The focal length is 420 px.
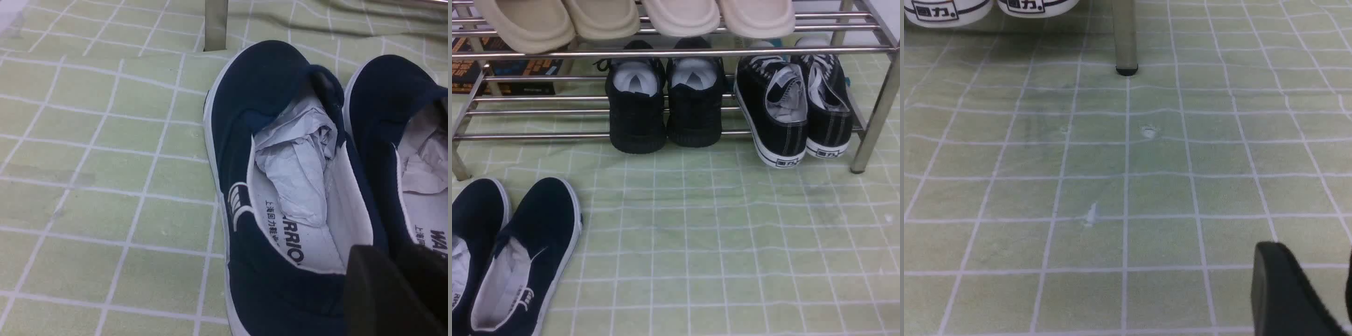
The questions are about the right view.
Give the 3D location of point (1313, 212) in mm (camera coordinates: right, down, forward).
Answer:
(125, 30, 279)

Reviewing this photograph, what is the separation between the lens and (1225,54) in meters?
0.440

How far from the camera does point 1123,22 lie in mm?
383

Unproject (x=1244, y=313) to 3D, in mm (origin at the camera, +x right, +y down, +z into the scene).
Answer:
(64, 79, 227)

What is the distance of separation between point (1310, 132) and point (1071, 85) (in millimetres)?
215

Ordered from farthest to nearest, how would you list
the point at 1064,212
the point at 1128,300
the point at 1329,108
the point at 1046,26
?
the point at 1046,26
the point at 1329,108
the point at 1064,212
the point at 1128,300

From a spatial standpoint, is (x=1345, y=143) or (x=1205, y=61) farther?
(x=1205, y=61)

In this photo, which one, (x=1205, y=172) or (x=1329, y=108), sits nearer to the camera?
(x=1205, y=172)

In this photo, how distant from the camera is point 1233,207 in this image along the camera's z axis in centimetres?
28.4

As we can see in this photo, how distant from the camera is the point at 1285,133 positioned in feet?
1.121

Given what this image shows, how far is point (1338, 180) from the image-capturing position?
0.300 meters

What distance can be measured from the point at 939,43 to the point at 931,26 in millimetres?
130

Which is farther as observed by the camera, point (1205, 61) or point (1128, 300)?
point (1205, 61)

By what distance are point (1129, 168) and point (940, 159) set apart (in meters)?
0.141

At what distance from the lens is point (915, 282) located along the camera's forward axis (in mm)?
247

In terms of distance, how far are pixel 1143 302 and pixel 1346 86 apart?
294mm

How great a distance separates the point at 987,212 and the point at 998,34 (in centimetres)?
26.4

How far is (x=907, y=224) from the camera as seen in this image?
0.913 feet

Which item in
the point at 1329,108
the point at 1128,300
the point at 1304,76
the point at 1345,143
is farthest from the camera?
the point at 1304,76

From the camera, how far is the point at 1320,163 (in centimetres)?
31.4

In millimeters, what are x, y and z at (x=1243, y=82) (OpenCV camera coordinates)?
(110, -81, 399)

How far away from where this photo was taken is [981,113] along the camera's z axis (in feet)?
1.205

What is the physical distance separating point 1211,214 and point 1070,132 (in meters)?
0.136
